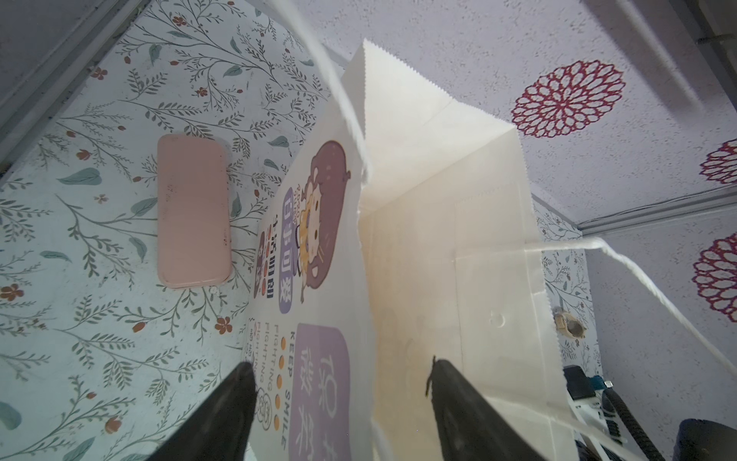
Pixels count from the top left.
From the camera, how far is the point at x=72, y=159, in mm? 274mm
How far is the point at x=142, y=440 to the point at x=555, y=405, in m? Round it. 0.34m
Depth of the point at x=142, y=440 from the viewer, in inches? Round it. 10in
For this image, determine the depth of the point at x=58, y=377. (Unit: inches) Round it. 9in
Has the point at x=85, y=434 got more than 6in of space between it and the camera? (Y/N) Y
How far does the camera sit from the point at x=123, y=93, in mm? 312mm
